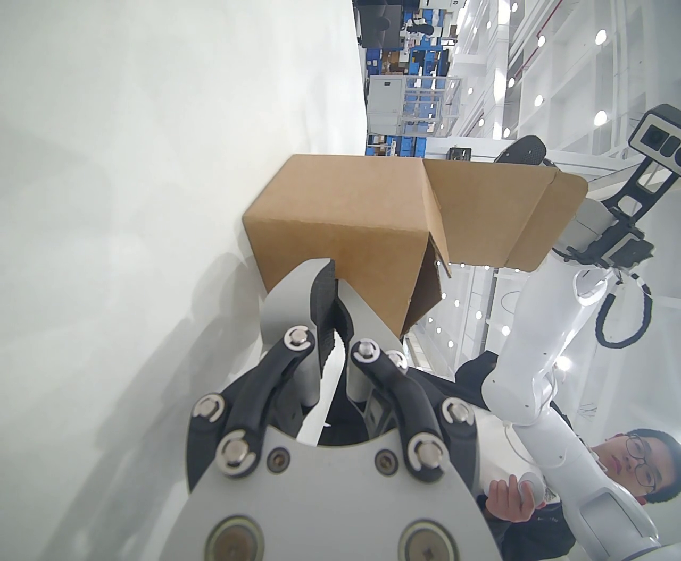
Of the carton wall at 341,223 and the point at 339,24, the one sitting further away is the point at 339,24.
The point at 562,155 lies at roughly 357.2 centimeters from the camera.
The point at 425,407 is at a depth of 6.7 centimeters.
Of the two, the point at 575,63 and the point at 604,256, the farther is the point at 575,63.
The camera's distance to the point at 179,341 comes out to 8.2 centimeters.
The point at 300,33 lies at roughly 15.9 centimeters from the camera.
